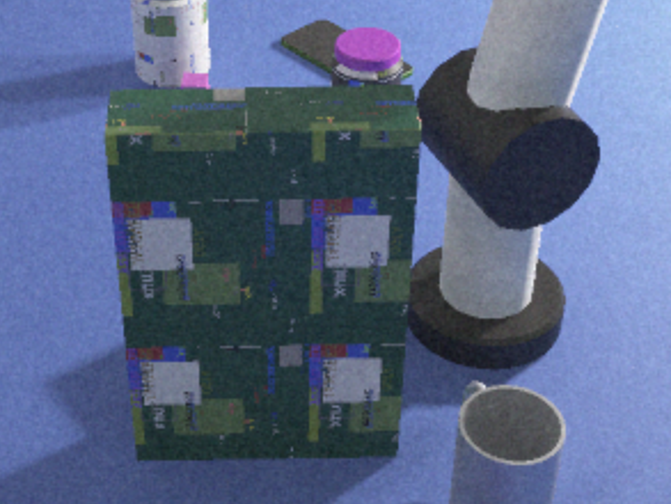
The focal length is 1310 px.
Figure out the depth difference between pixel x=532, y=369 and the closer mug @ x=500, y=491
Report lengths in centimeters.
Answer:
20.5cm
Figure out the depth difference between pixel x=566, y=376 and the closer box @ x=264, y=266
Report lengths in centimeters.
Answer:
20.7cm
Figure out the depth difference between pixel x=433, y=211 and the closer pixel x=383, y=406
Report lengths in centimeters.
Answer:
27.4cm
